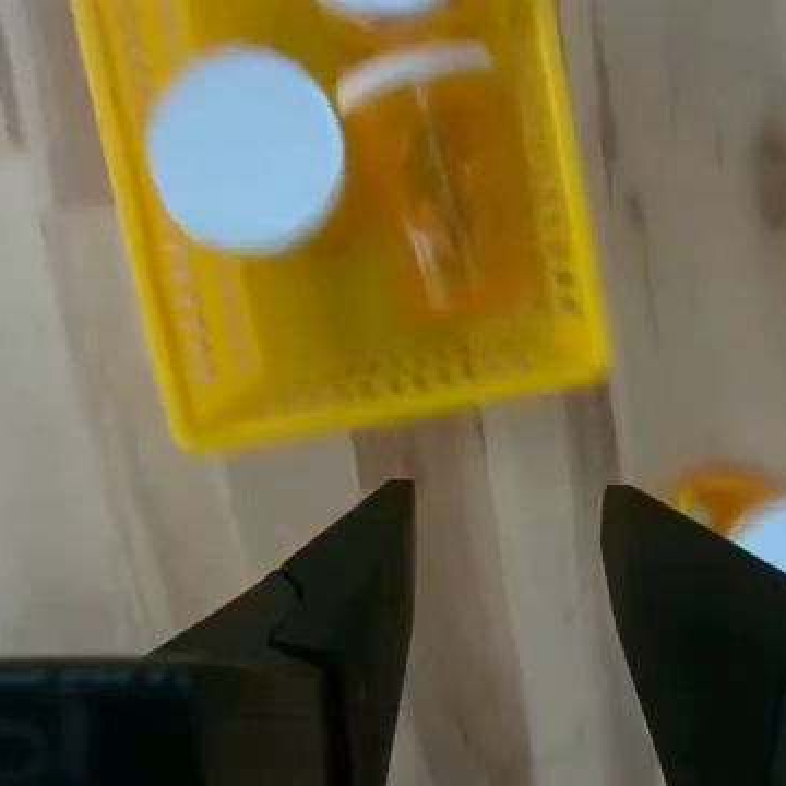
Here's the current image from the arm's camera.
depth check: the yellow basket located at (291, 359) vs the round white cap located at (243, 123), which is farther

The yellow basket is deeper.

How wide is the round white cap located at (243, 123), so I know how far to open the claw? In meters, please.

It's about 0.044 m across.

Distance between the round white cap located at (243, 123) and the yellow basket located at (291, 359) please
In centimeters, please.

Around 8.7 cm, point to point.

